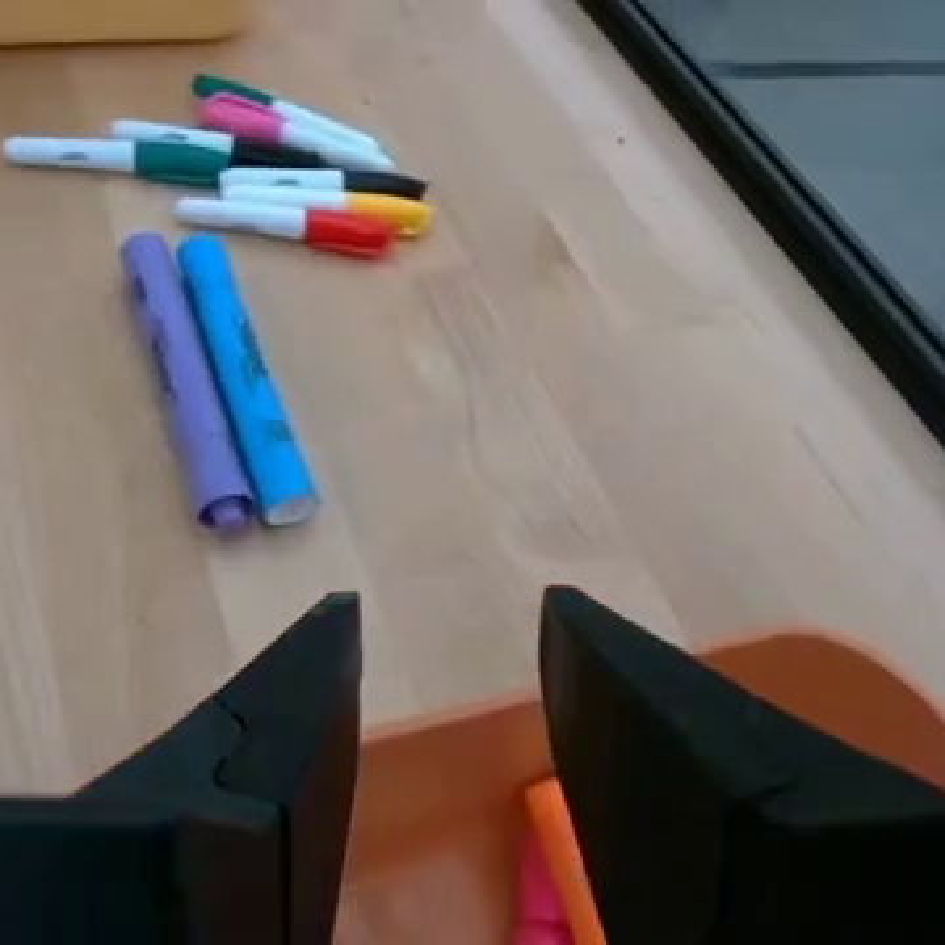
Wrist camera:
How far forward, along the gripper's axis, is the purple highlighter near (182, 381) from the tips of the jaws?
17.1 cm
